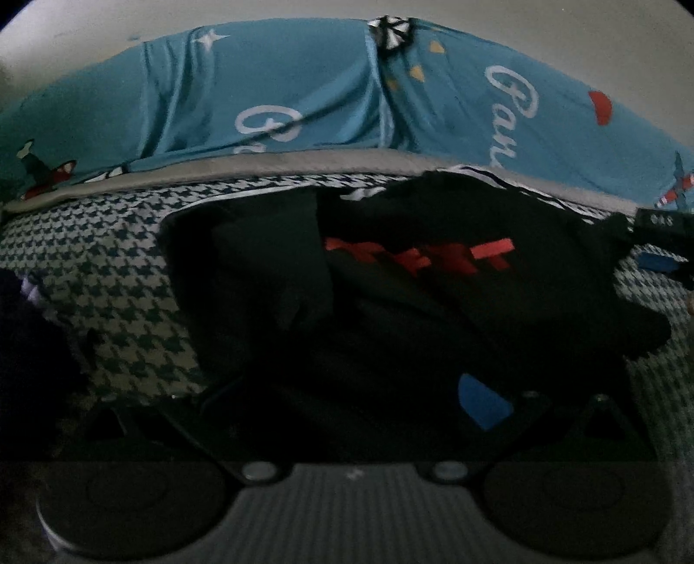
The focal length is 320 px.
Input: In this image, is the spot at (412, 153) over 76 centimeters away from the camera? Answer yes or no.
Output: No
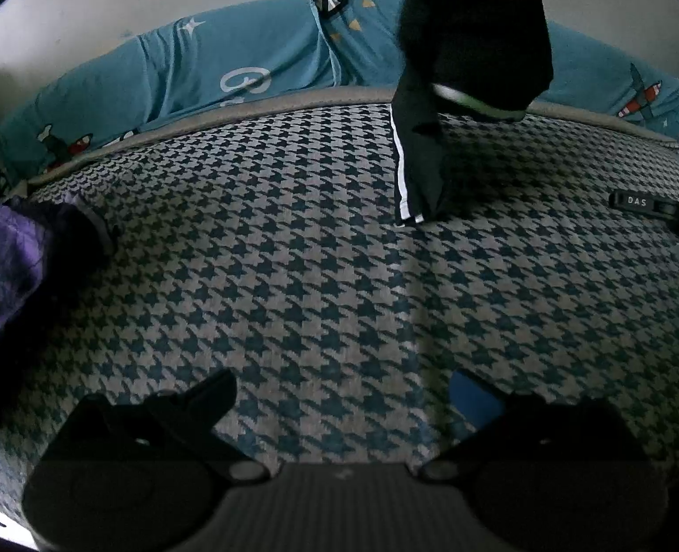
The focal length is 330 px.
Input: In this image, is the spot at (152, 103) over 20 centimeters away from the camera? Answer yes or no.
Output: Yes
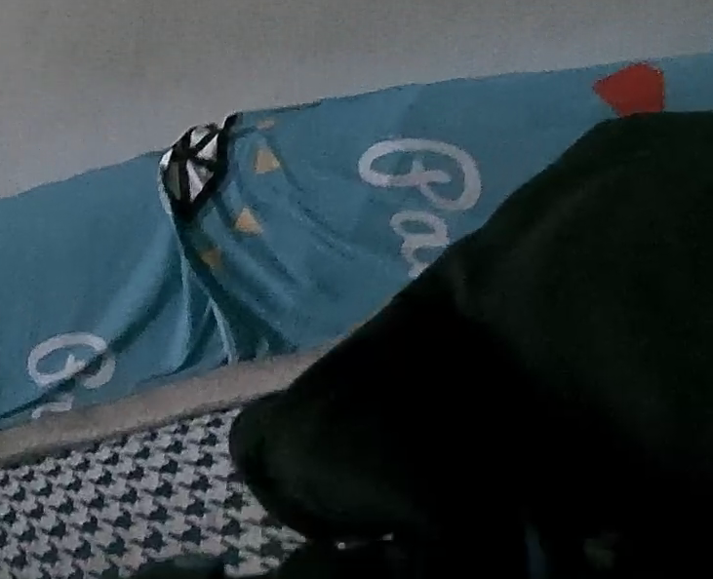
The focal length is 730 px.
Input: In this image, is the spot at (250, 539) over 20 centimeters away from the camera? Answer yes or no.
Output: Yes
